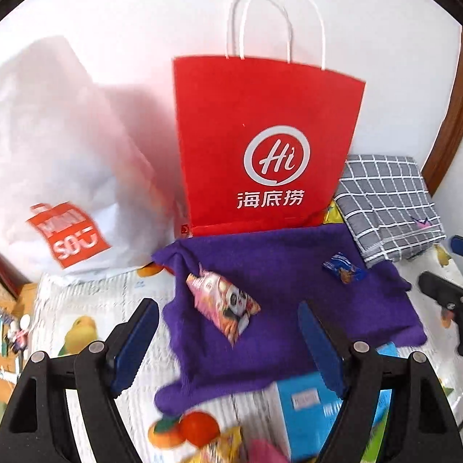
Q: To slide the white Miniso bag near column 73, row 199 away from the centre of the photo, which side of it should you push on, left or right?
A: right
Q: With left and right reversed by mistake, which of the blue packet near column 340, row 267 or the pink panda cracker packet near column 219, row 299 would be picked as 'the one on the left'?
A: the blue packet
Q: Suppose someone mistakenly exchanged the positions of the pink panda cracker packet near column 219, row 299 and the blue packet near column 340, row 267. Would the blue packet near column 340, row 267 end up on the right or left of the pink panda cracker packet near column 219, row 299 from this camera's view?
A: left
